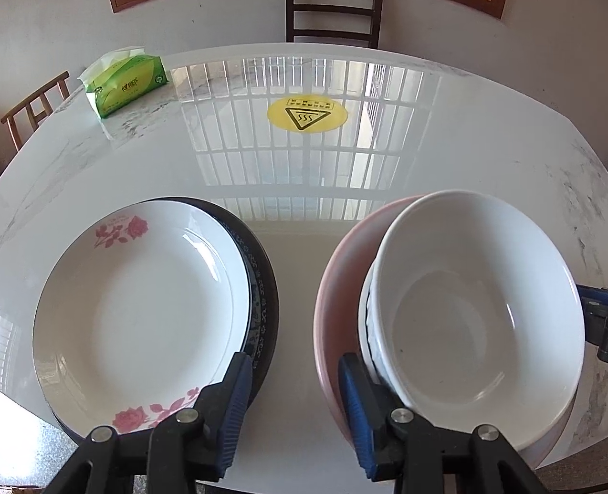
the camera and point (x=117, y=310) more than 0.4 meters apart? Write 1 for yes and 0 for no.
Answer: 0
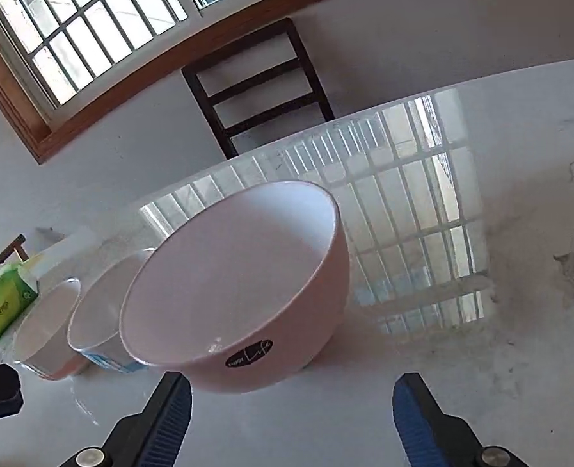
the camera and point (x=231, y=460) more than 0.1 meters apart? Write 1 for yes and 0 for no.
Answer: 1
